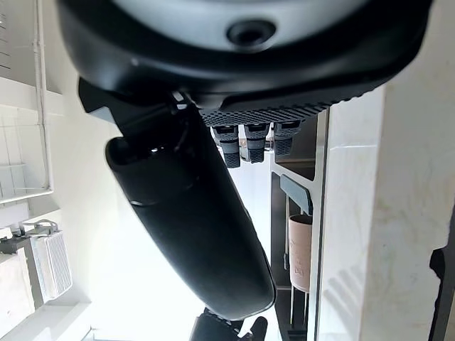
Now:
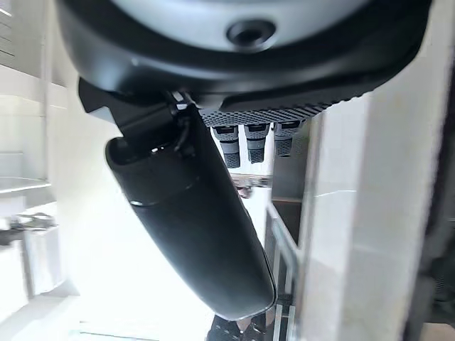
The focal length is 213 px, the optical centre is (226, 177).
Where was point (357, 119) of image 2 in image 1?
out of view
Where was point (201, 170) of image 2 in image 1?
on the gripper
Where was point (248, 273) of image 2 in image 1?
on the gripper
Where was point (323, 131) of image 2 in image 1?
hidden
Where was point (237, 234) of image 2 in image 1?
on the gripper
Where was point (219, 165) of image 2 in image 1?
on the gripper
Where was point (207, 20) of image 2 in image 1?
on the gripper
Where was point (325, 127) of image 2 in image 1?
hidden
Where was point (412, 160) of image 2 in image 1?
out of view
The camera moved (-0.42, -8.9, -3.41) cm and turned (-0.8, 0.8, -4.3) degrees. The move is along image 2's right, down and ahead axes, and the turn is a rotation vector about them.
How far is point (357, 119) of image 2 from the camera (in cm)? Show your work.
Match in image 1: out of view, so can't triangulate
Estimated depth ≈ 18.2 cm
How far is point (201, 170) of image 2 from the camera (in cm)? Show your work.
Match in image 1: it moves with the camera, so can't triangulate
Estimated depth ≈ 5.8 cm
